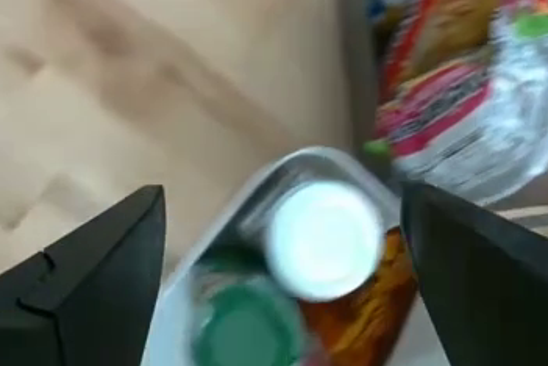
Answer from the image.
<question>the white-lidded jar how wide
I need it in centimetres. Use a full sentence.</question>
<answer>The estimated width of the white-lidded jar is 4.7 cm.</answer>
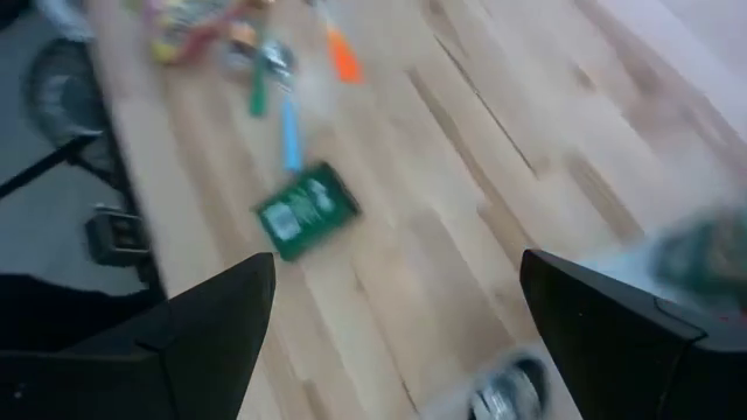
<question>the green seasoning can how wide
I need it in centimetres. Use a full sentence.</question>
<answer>The estimated width of the green seasoning can is 7.9 cm.</answer>
